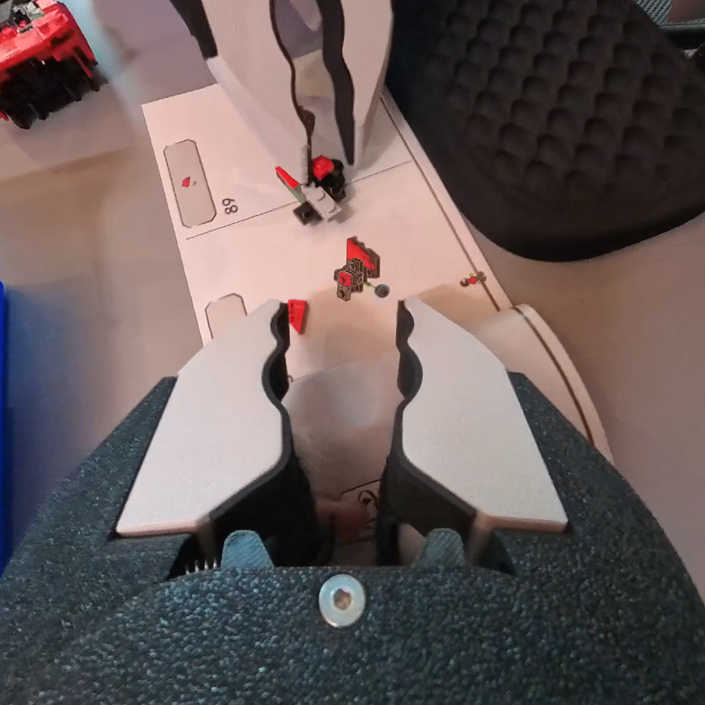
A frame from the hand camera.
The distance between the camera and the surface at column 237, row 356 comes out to 10 cm.
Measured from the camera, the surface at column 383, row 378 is 15 cm away.
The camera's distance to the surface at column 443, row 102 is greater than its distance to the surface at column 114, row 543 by 11 cm.
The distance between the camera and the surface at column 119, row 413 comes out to 16 cm.
